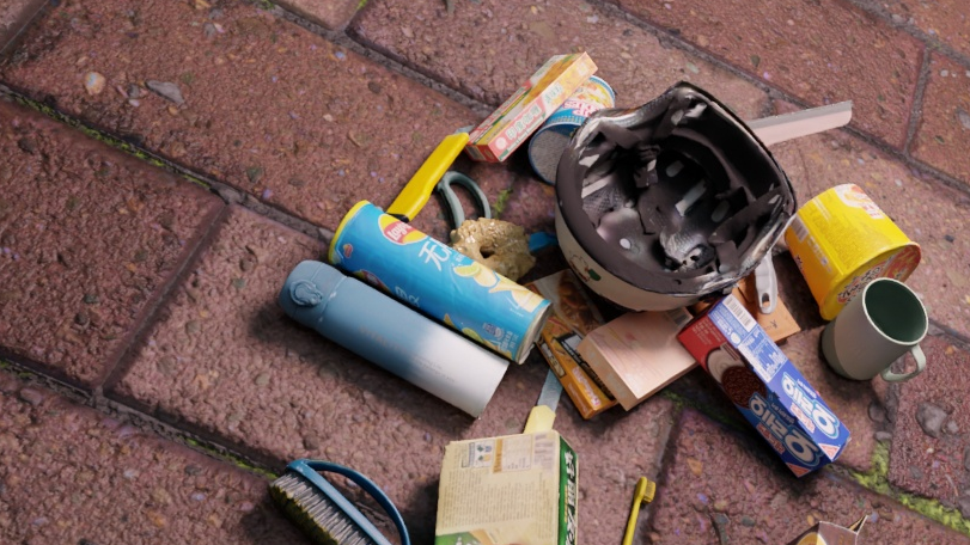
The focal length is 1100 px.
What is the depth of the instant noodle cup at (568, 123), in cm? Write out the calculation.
Edges: (604, 80), (532, 171)
Real size across the line of sight ≈ 13.2 cm
Size in pixels = √((604 − 532)² + (171 − 80)²) = 116 px
Depth = focal length × real size ÷ size in pixels = 1100 × 13.2 ÷ 116 = 125.2 cm
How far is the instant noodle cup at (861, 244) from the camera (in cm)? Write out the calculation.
Edges: (814, 299), (919, 244)
Real size across the line of sight ≈ 13.8 cm
Size in pixels = √((919 − 814)² + (299 − 244)²) = 119 px
Depth = focal length × real size ÷ size in pixels = 1100 × 13.8 ÷ 119 = 127.6 cm
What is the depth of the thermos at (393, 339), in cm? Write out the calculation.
Edges: (285, 278), (494, 391)
Real size across the line of sight ≈ 22.7 cm
Size in pixels = √((494 − 285)² + (391 − 278)²) = 238 px
Depth = focal length × real size ÷ size in pixels = 1100 × 22.7 ÷ 238 = 104.9 cm
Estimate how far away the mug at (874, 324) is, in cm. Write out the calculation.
Edges: (823, 331), (927, 331)
Real size across the line of sight ≈ 11.8 cm
Size in pixels = 927 − 823 = 104 px
Depth = focal length × real size ÷ size in pixels = 1100 × 11.8 ÷ 104 = 124.8 cm
